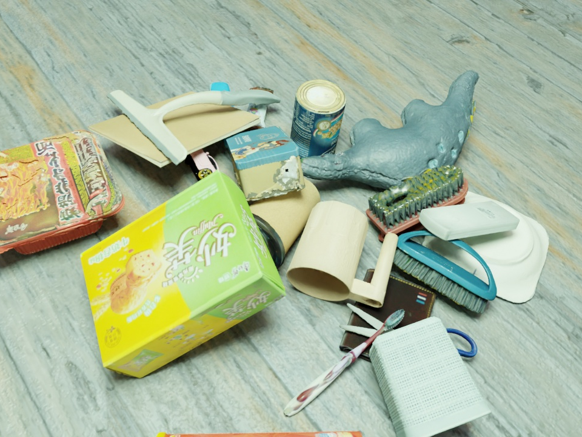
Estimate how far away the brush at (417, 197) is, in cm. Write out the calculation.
Edges: (371, 222), (463, 175)
True size across the line of sight ≈ 14.4 cm
Size in the image = √((463 - 371)² + (222 - 175)²) = 103 px
Focal length ≈ 560 px
Depth = focal length · true size / size in the image = 560 · 14.4 / 103 = 78.3 cm
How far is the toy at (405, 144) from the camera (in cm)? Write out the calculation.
Edges: (303, 173), (473, 95)
True size across the line of sight ≈ 28.1 cm
Size in the image = √((473 - 303)² + (173 - 95)²) = 187 px
Depth = focal length · true size / size in the image = 560 · 28.1 / 187 = 84.1 cm
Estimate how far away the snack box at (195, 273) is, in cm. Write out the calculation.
Edges: (94, 331), (262, 235)
True size across the line of sight ≈ 22.4 cm
Size in the image = √((262 - 94)² + (331 - 235)²) = 193 px
Depth = focal length · true size / size in the image = 560 · 22.4 / 193 = 65.0 cm
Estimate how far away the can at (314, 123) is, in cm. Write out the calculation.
Edges: (322, 79), (312, 156)
True size across the line of sight ≈ 11.7 cm
Size in the image = √((322 - 312)² + (156 - 79)²) = 78 px
Depth = focal length · true size / size in the image = 560 · 11.7 / 78 = 84.0 cm
